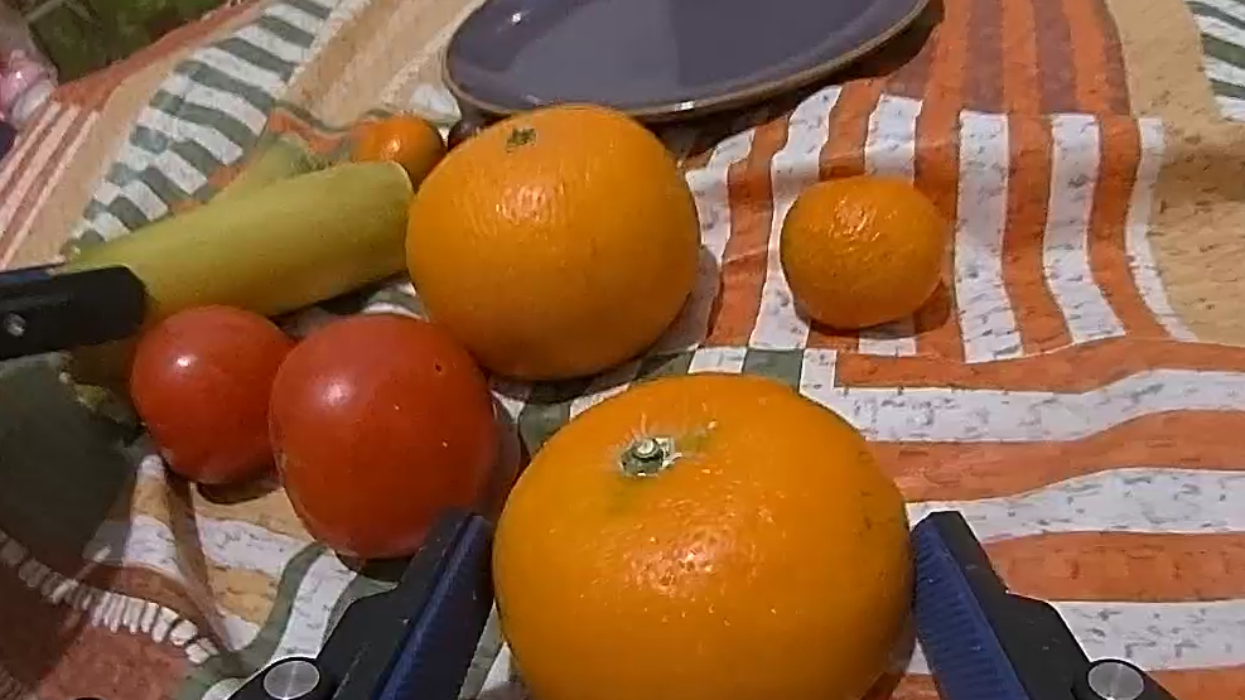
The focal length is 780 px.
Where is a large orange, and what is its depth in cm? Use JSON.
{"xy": [704, 550], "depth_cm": 9.3}
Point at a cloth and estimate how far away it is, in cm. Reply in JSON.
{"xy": [1222, 373], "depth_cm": 13.1}
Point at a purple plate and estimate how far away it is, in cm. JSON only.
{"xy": [739, 4], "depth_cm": 28.2}
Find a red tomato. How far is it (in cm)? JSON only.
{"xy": [207, 362], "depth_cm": 15.3}
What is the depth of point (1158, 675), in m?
0.104
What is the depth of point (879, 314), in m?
0.164
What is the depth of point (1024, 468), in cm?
13.2
